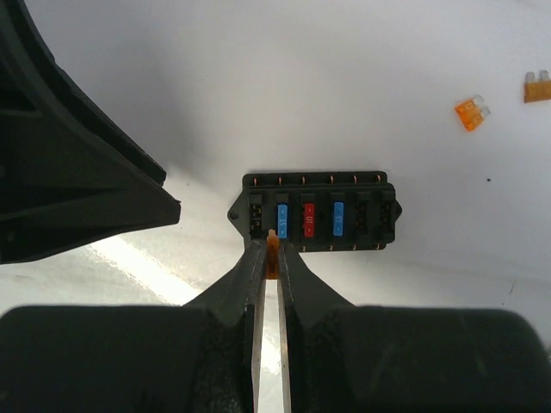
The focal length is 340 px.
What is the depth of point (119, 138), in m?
0.18
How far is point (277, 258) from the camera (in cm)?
11.9
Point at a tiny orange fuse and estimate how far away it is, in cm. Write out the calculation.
Pixel: (471, 111)
Edges: (460, 120), (486, 105)
Apparent span = √((486 − 460)² + (120 − 105)²) = 30 px
Real span ≈ 2.1 cm
Depth = focal length × real span / apparent span = 340 × 2.1 / 30 = 23.8 cm
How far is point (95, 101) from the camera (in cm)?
21.3
